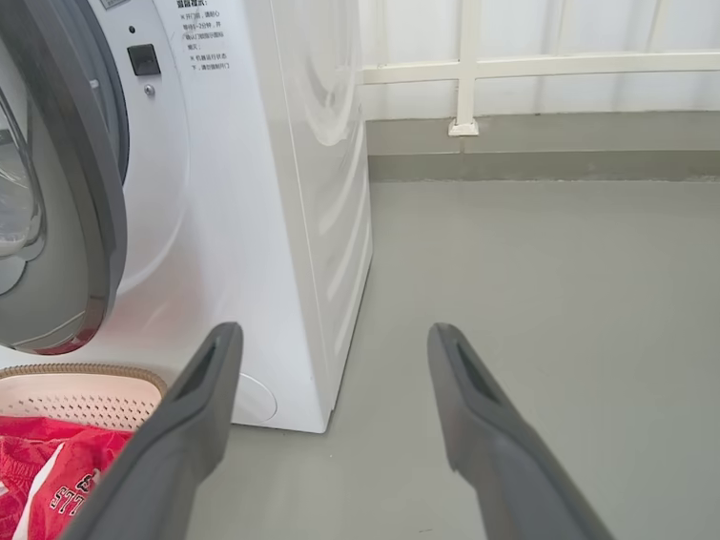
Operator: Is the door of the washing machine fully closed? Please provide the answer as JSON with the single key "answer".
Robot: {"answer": "no"}
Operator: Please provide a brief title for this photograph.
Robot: Robot Gripper Beside a Washing Machine
Operator: Estimate the true distance between pixel (340, 269) and the white railing at (617, 62). Roughly is fine. Answer in a sentence.
Robot: Going straight from pixel (340, 269) to the white railing at (617, 62) covers 82 cm.
Operator: Depth to pixel (290, 392), please. Roughly is fine. Answer in a sentence.
Robot: The z-distance from the camera to pixel (290, 392) is 51 cm.
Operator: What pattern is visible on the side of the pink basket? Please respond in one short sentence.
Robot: The side of the basket has a pattern of small perforations.
Operator: Is the white railing at (617, 62) in front of pixel (711, 500), as seen from the camera?
Robot: No
